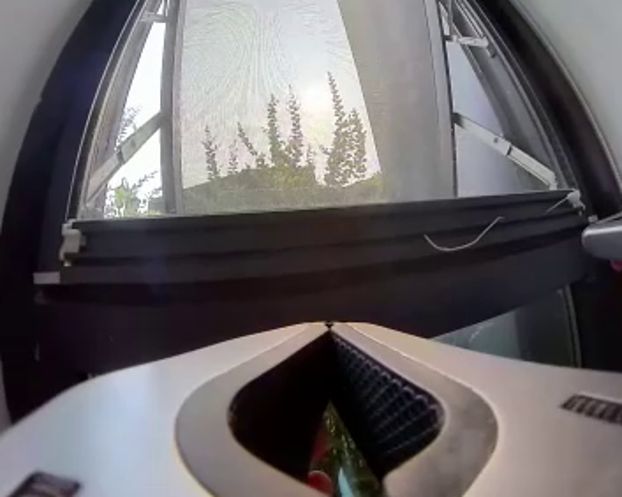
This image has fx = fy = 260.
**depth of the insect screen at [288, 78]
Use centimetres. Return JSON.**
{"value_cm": 51.5}

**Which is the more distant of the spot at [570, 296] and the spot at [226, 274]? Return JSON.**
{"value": "spot at [570, 296]"}

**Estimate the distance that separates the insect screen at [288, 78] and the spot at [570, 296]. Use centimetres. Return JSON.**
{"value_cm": 71.6}

